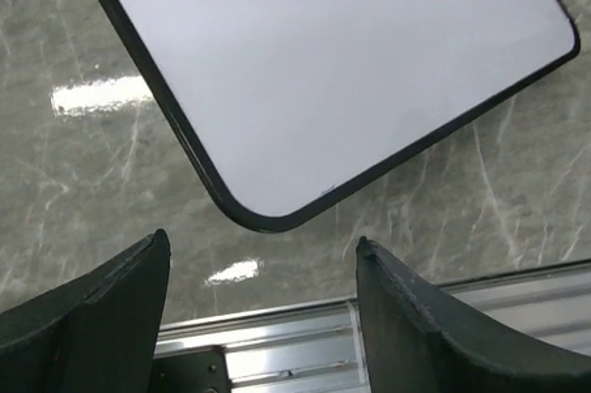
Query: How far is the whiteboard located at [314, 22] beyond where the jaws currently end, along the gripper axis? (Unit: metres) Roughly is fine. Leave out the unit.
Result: 0.12
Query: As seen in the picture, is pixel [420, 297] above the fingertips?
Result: No
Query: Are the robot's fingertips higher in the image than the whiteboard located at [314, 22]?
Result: No
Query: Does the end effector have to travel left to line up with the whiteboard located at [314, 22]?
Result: No
